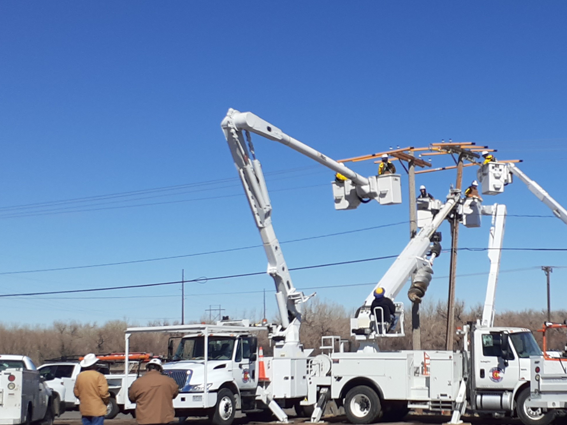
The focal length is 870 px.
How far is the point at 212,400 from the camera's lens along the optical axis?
20.6 metres

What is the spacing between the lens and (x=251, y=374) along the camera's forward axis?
2230 centimetres

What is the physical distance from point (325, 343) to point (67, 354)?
4151 centimetres

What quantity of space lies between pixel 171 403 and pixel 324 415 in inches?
543

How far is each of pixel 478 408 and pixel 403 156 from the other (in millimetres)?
9476

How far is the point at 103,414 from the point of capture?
15202 millimetres

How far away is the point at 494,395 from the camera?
69.2ft

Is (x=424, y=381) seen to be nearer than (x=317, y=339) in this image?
Yes

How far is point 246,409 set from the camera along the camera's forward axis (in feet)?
72.7

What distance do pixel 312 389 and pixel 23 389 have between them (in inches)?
352

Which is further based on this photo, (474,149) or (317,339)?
(317,339)

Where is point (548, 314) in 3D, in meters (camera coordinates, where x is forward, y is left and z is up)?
(55.84, -17.08, -6.57)

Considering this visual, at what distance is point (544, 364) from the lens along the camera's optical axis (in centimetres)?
1820

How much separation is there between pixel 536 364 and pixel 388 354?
4.26 m

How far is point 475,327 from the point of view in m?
21.9

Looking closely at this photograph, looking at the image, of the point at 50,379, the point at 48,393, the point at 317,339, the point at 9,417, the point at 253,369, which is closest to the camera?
the point at 9,417

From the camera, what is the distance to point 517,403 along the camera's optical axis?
67.6 ft

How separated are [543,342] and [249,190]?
28.3 feet

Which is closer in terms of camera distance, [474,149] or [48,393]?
[48,393]

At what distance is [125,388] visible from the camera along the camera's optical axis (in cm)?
2087

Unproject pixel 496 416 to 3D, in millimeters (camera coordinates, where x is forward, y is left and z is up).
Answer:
(22968, -5671, -5427)

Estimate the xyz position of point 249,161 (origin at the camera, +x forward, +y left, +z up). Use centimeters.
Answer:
(2317, 92, 138)

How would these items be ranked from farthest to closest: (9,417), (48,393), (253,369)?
(253,369), (48,393), (9,417)
